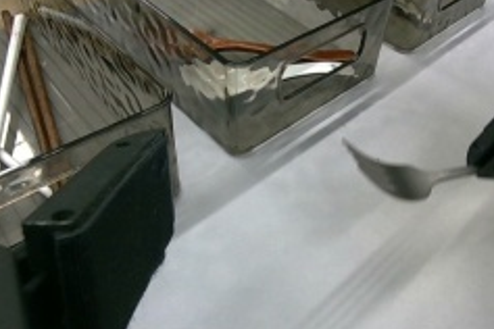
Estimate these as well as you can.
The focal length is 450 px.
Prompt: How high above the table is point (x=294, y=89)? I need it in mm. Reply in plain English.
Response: Point (x=294, y=89) is 29mm above the table.

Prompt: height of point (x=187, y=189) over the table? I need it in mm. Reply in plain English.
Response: Point (x=187, y=189) is 0mm above the table.

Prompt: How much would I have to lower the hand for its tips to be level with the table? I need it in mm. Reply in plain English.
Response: The fingertips are 146mm off the table.

